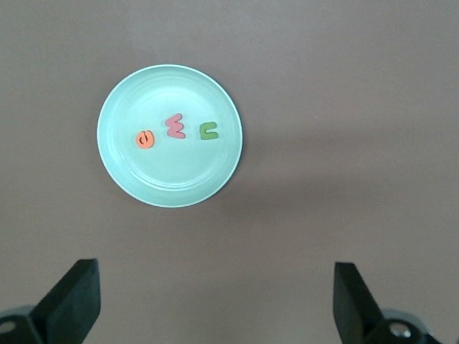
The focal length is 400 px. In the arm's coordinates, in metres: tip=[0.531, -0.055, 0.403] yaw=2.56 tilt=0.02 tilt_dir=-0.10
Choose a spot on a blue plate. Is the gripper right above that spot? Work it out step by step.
Blue plate: pixel (169, 126)
Spot straight below the gripper: (241, 134)
Error right in the picture ≈ -0.101 m
Error up in the picture ≈ 0.010 m
Picture right, in the arm's axes = (cos(yaw), sin(yaw)) = (cos(2.56), sin(2.56)) = (-0.836, 0.549)
Picture up, in the arm's axes = (-sin(yaw), cos(yaw)) = (-0.549, -0.836)
Move = error right · picture right + error up · picture up = -0.101 · (-0.836, 0.549) + 0.010 · (-0.549, -0.836) = (0.079, -0.064) m
Target = tip + move = (0.531, -0.055) + (0.079, -0.064) = (0.610, -0.119) m
Distance to move = √(0.079² + (-0.064)²) = 0.102 m
Lined up (within 0.02 m)? 0.102 ≥ 0.02, so no
